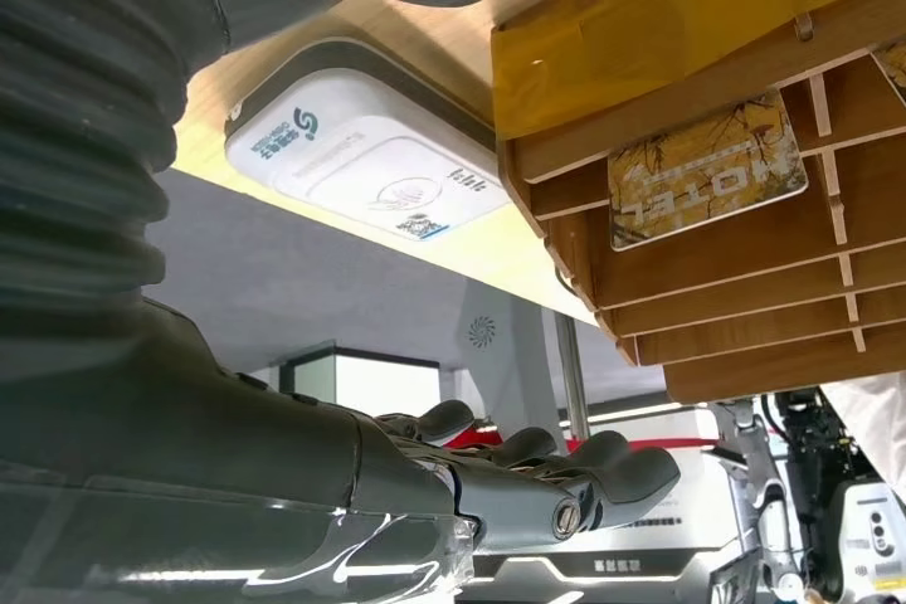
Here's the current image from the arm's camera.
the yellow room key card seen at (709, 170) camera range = 15.2 centimetres
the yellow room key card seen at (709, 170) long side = 5.2 centimetres
